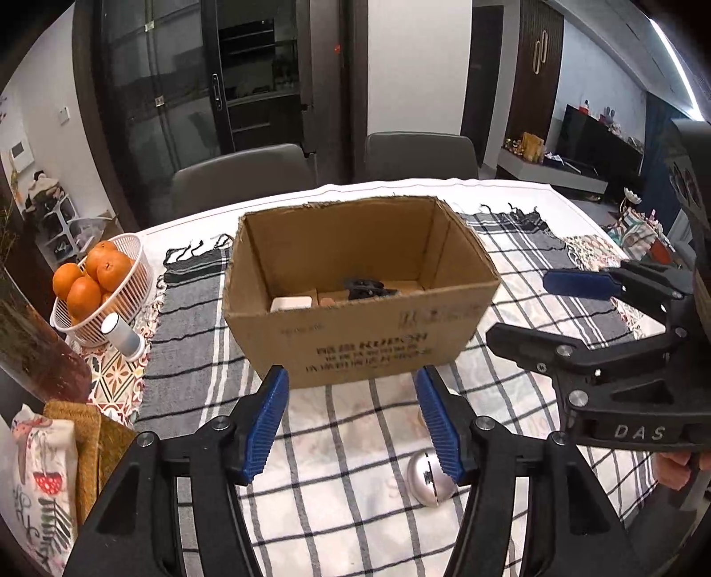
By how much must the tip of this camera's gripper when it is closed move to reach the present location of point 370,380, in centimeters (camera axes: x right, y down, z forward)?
(2.2, 5.8, 18.2)

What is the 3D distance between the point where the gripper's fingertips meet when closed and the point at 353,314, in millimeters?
77

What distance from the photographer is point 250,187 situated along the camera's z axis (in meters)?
0.604

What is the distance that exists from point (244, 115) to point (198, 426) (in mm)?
3308

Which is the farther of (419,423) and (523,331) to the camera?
(419,423)

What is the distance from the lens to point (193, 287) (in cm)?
41.4

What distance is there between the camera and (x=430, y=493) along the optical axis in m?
0.202

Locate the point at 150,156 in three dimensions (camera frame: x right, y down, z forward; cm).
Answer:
(-115.7, -83.8, 108.0)

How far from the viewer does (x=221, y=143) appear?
3.884 feet

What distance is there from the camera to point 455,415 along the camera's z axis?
7.8cm

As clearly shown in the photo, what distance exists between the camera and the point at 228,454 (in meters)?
0.064

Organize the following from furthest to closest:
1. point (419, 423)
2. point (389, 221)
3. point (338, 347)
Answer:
point (389, 221) > point (419, 423) > point (338, 347)

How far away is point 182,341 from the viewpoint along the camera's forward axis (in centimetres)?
34.3

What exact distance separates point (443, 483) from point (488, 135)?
3.294 m

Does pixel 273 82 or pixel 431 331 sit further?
pixel 273 82

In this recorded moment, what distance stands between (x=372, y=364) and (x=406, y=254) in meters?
0.161

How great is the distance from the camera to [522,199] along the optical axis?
0.640m

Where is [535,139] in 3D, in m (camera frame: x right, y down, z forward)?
(1.732, -1.539, 1.812)

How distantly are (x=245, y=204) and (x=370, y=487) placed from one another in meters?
0.623

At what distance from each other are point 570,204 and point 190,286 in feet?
3.562

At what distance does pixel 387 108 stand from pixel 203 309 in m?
1.360

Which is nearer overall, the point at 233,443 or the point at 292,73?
the point at 233,443

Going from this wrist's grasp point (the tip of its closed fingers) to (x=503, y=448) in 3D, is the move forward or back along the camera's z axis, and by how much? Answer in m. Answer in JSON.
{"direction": "back", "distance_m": 0.071}

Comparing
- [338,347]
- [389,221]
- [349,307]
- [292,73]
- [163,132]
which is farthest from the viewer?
[292,73]

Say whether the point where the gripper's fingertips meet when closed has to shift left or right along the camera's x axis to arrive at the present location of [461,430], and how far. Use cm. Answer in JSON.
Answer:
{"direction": "right", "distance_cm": 3.3}

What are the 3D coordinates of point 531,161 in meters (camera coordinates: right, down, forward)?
(1.716, -1.345, 1.952)

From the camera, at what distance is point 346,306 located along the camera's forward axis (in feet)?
0.638
